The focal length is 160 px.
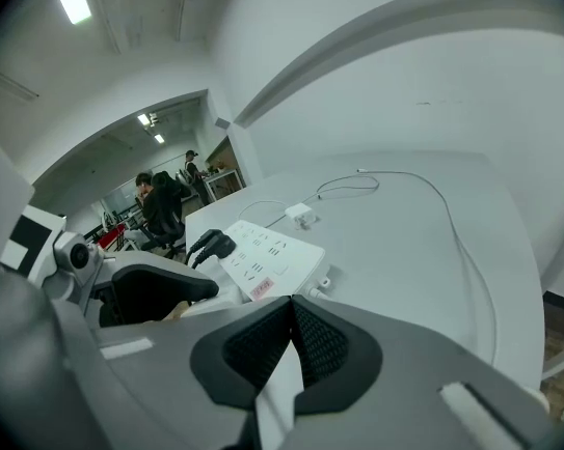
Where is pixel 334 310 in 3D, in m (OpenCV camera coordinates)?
(0.030, 0.051, 0.082)

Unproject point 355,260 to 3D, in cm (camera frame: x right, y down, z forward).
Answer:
(9.6, 4.8, 18.9)

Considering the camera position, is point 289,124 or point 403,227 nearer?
point 403,227

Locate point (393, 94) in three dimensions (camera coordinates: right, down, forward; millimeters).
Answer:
(591, -712, 567)

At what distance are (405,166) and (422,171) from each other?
87 millimetres

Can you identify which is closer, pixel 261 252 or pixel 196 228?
pixel 261 252

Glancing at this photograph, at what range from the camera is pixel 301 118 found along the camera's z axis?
4.046 ft

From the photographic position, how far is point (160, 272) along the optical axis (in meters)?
0.129

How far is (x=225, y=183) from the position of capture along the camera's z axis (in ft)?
14.489

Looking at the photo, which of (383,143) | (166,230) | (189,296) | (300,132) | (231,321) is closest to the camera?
(231,321)

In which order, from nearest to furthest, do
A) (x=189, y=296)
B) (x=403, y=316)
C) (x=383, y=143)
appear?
(x=403, y=316), (x=189, y=296), (x=383, y=143)

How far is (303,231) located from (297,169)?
0.682 m

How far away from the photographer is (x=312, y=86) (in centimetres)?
95.7

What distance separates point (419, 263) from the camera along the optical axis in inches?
5.66

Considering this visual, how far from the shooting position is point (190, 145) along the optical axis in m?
4.728

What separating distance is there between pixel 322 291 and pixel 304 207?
181 mm

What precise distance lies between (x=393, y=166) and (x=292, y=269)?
1.799ft

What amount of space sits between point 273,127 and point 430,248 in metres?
1.928

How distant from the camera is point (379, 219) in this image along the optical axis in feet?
0.798

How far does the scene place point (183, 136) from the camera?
450.5cm

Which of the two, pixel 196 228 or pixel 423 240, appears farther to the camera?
pixel 196 228

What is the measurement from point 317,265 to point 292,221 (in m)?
0.154

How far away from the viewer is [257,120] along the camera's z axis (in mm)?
1893
